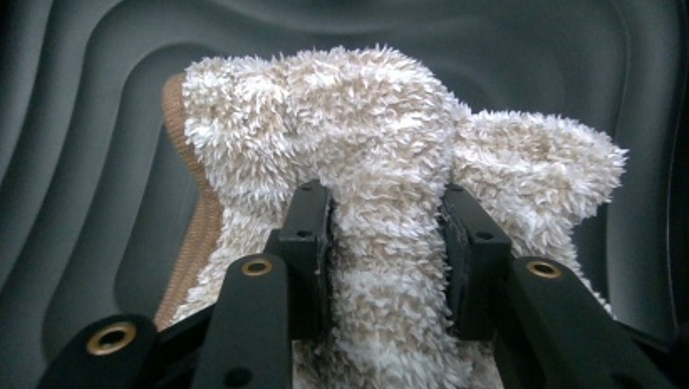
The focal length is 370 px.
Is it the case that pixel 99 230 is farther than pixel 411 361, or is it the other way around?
pixel 99 230

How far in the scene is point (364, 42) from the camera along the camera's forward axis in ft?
0.656

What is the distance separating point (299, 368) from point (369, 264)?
0.029 m

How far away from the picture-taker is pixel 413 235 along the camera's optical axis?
0.303 feet

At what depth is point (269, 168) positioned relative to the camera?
118mm

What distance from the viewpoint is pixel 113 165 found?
0.187 metres

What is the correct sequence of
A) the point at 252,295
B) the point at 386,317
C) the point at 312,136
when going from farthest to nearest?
the point at 312,136 → the point at 386,317 → the point at 252,295

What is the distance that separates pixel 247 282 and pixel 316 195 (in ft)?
0.128

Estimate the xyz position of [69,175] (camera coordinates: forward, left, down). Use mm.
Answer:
(182, 140, -10)

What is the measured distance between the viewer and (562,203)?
103mm

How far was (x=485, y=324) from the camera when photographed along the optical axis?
82 millimetres

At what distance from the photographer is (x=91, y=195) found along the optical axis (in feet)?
0.600

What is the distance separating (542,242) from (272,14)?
0.176 meters

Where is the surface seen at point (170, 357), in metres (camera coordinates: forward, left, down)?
(0.063, 0.030, 0.029)

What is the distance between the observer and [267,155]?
117mm

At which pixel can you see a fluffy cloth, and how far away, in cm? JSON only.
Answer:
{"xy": [389, 161], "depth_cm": 10.5}

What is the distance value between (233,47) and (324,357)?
176mm

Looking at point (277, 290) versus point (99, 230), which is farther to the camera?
point (99, 230)
